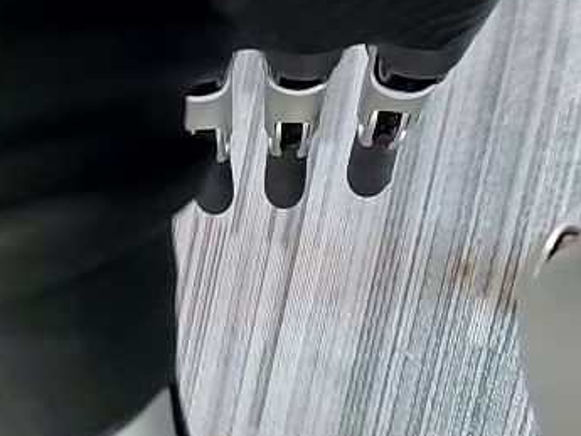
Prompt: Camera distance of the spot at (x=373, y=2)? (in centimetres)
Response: 7.7 cm

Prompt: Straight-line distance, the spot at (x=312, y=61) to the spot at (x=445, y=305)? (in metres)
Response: 0.494 m

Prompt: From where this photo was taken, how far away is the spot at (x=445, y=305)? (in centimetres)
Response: 57.2 cm

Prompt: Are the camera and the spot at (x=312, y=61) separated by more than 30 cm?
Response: no

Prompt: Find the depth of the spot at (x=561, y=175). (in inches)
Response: 21.2 in

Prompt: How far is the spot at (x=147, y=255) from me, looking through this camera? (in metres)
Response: 0.063 m

